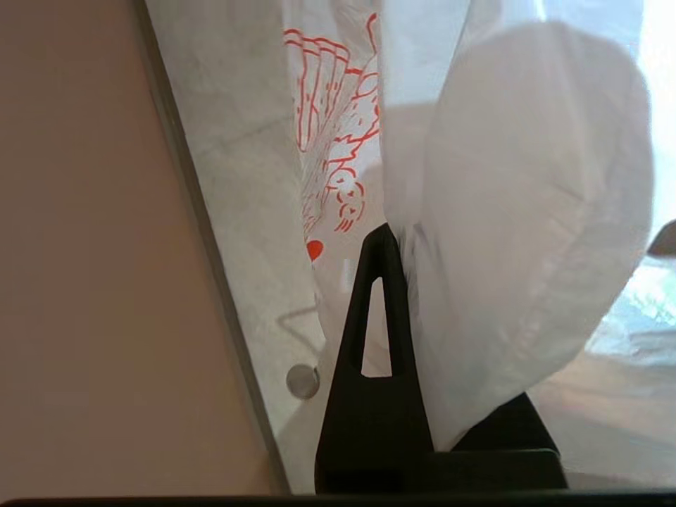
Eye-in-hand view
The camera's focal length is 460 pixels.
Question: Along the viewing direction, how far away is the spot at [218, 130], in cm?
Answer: Roughly 84 cm from the viewpoint.

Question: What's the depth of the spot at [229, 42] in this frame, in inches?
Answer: The spot at [229, 42] sits about 33 in away.

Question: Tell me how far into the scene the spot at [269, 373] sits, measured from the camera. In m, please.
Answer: I'd say 0.82 m.

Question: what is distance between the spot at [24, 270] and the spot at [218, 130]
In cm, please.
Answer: Best guess: 44 cm.

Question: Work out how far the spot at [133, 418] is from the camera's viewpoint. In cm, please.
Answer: About 56 cm from the camera.

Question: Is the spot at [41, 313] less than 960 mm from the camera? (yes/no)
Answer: yes

